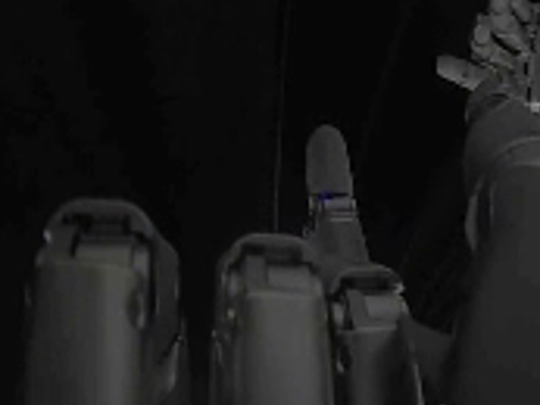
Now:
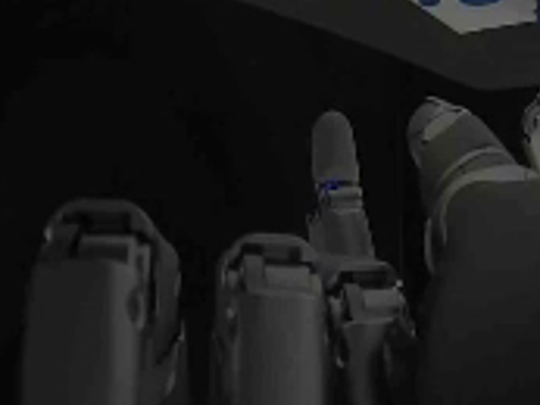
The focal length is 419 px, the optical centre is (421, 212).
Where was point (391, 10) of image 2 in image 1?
out of view
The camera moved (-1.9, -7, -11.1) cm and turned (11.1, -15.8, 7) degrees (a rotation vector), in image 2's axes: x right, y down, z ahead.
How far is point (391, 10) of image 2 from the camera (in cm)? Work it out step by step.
In image 1: out of view, so can't triangulate
Depth ~ 39.6 cm
